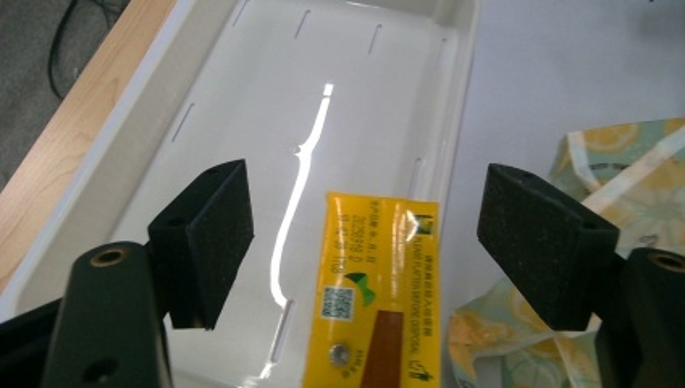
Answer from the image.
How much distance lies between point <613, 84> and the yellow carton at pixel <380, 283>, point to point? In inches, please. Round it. 11
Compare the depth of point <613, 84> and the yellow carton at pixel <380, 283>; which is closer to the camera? yellow carton at pixel <380, 283>
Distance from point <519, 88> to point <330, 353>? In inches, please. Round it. 10
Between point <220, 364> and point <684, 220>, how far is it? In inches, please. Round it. 9
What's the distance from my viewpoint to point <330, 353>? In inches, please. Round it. 4
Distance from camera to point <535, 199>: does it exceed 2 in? Yep.
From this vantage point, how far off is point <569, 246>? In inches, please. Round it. 3
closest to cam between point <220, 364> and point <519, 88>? point <220, 364>
